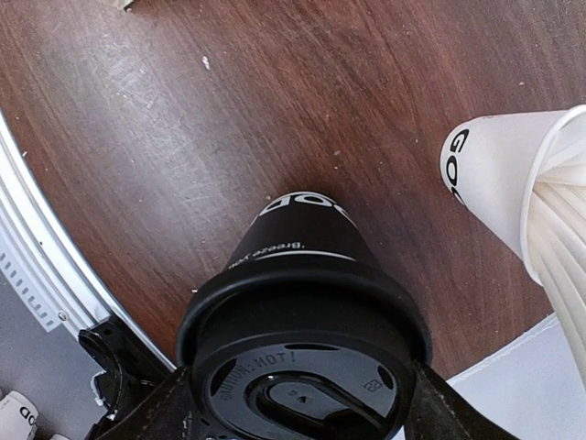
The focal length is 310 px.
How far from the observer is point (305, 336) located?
0.229 feet

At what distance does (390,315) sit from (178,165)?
0.17m

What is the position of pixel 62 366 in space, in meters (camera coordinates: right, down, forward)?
(-0.284, 0.179, 0.271)

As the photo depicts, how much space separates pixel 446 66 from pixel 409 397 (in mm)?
201

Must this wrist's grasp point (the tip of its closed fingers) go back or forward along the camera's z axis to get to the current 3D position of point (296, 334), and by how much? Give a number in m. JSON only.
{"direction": "back", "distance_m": 0.023}

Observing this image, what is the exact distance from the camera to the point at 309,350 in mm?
74

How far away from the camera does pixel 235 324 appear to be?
7.6 centimetres

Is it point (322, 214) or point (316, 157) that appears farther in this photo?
point (316, 157)

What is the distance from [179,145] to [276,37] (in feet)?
0.32

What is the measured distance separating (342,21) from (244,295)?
0.588 feet

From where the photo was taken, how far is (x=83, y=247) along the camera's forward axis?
0.22 meters

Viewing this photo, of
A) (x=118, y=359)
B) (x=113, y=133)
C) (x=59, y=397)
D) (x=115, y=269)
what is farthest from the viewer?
(x=59, y=397)

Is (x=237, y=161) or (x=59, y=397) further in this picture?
(x=59, y=397)

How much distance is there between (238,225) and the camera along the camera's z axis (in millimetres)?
218

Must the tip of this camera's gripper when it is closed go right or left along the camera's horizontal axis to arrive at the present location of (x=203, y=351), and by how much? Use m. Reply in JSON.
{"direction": "left", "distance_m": 0.027}

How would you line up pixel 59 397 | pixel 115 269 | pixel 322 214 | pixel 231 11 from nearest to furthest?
pixel 322 214 < pixel 231 11 < pixel 115 269 < pixel 59 397

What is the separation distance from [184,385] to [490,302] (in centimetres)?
27.4

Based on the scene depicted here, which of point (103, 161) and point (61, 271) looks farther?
point (61, 271)

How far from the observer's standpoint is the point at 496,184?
12.8 cm

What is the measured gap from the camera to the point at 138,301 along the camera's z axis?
239 millimetres

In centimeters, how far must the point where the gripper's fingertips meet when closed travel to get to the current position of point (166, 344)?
21.4

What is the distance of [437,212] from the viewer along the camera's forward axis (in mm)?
216

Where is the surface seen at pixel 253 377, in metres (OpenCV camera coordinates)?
(-0.012, 0.045, 0.079)

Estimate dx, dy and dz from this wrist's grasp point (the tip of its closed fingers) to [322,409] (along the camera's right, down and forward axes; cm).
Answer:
(0.7, 0.7, -0.4)

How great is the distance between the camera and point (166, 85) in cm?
18.5

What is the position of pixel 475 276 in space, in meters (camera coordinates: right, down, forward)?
(0.154, 0.050, 0.235)

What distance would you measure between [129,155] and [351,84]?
16.2 centimetres
